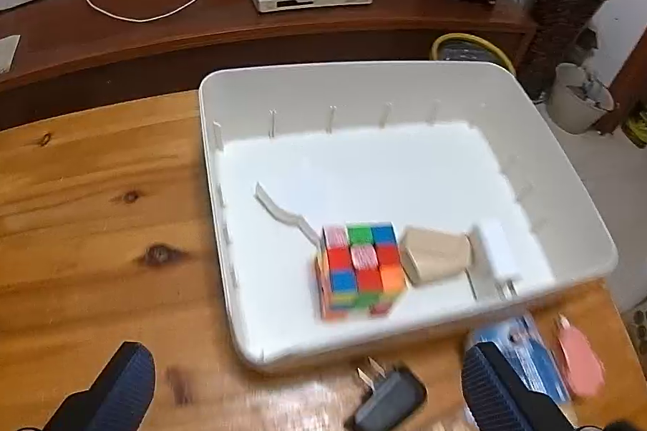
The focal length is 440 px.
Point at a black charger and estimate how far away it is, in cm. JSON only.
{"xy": [386, 403], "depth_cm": 28.6}
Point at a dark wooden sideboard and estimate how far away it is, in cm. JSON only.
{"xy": [232, 31], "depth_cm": 96.6}
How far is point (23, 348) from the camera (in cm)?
29.5
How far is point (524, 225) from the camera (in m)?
0.402
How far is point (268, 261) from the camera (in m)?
0.356
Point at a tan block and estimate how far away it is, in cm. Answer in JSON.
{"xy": [436, 256], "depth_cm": 34.7}
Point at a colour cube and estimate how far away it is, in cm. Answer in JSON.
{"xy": [362, 270], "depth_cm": 30.1}
